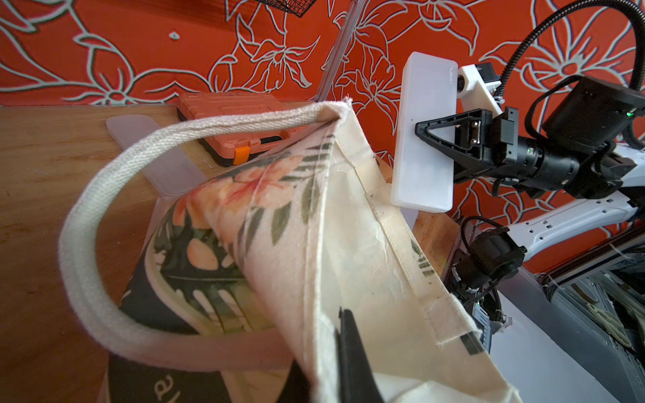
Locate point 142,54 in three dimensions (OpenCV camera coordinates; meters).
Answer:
(-0.387, -0.277, 0.475)

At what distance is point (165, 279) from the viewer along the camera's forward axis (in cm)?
14.6

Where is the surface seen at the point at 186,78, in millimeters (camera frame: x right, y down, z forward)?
(-351, -273, 566)

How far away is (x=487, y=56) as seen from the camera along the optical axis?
25.15 inches

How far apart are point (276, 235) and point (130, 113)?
559mm

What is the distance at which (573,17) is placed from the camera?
0.524m

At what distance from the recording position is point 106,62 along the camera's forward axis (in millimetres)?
443

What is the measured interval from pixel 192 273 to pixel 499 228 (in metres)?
0.586

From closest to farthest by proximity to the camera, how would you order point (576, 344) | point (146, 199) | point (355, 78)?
point (146, 199), point (576, 344), point (355, 78)

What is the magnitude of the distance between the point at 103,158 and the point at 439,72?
1.800ft

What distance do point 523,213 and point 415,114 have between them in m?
0.641

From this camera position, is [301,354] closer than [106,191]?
Yes

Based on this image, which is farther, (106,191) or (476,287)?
(476,287)

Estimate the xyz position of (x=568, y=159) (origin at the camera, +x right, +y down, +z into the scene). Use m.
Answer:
(0.305, -0.042, 0.285)

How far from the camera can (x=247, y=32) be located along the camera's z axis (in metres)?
0.604

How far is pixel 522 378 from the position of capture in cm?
43.1

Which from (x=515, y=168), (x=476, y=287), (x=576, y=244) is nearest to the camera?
(x=515, y=168)

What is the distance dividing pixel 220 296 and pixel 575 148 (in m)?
0.413

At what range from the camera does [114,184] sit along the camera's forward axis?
0.125 metres

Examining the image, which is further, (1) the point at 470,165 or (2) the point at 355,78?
(2) the point at 355,78

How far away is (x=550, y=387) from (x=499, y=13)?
2.685 feet

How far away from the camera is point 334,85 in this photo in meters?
0.964

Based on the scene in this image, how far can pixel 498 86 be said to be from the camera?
32.0cm
